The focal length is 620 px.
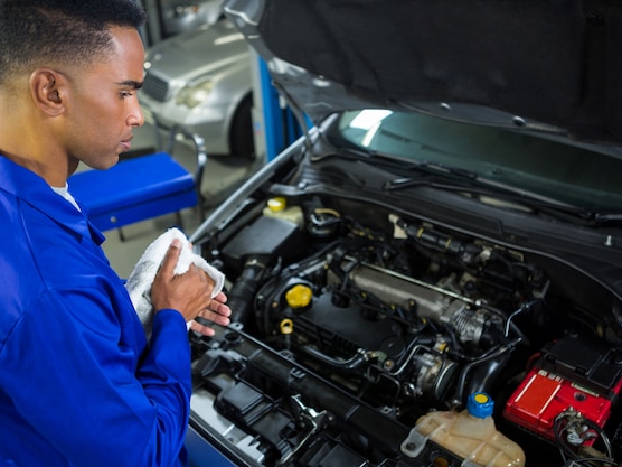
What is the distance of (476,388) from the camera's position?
1.84m

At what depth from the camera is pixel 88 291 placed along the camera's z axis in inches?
45.5

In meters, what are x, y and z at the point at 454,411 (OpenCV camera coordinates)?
(0.42, 0.52, 1.80)

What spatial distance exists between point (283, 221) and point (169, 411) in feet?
4.78

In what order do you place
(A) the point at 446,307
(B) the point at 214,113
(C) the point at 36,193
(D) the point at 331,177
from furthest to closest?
(B) the point at 214,113
(D) the point at 331,177
(A) the point at 446,307
(C) the point at 36,193

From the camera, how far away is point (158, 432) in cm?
121

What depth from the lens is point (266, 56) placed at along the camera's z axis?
8.29 ft

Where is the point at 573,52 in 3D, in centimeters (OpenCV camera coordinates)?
(71, -49, 169)

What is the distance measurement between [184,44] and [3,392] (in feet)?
16.3

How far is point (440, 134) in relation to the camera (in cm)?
257

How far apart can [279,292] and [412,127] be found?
941 mm

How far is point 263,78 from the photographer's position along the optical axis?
4574 mm

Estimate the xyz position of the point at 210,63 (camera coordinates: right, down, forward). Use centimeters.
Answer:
(-85, -144, 527)

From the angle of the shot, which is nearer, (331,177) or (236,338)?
(236,338)

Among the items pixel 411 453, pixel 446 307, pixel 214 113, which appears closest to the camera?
pixel 411 453

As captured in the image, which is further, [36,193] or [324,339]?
[324,339]

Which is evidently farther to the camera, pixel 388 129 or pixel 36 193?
pixel 388 129

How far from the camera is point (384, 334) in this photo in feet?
6.90

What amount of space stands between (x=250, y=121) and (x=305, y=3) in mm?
3122

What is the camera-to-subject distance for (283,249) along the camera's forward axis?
256 cm

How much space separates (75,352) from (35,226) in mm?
249

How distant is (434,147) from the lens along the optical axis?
8.30 feet

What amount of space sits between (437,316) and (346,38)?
101 cm
